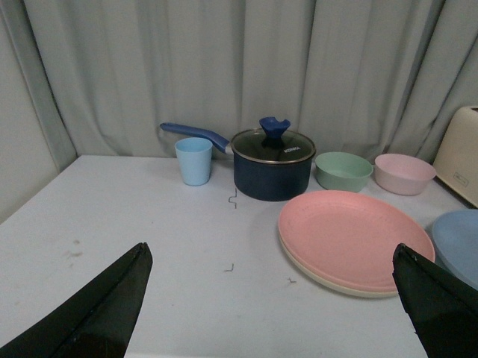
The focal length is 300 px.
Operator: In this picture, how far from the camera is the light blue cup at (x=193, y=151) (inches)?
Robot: 25.0 in.
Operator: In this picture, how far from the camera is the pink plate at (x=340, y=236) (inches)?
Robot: 18.9 in.
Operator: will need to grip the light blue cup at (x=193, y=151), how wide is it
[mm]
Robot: 63 mm.
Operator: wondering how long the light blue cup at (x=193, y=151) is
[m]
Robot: 0.102 m.
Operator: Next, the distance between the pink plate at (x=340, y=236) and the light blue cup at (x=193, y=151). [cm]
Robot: 34.2 cm.
